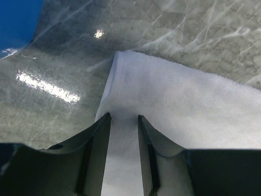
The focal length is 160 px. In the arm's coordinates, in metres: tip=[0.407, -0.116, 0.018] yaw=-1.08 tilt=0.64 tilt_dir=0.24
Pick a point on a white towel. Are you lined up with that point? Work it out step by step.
White towel: at (171, 102)
Going straight down, the gripper lands at: (123, 117)
Gap right in the picture ≈ 0.045 m
Gap up in the picture ≈ 0.014 m
Picture right, in the arm's axes = (cos(yaw), sin(yaw)) = (cos(-1.08), sin(-1.08)) = (0.471, -0.882)
Picture up, in the arm's axes = (-sin(yaw), cos(yaw)) = (0.882, 0.471)
Move = gap right × picture right + gap up × picture up = 0.045 × (0.471, -0.882) + 0.014 × (0.882, 0.471) = (0.034, -0.033) m
Goal = tip + move = (0.407, -0.116) + (0.034, -0.033) = (0.441, -0.149) m
Length of the move = √(0.034² + (-0.033)²) = 0.047 m
Lined up (within 0.02 m)? 0.047 ≥ 0.02, so no
